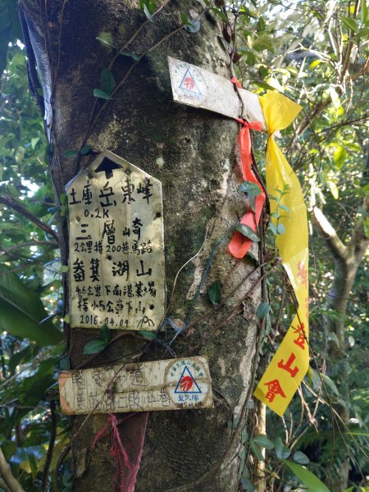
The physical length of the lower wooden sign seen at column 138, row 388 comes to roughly 7.2 in.
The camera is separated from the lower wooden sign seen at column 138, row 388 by 31.3 in.
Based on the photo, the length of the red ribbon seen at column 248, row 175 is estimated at 7.0 in.
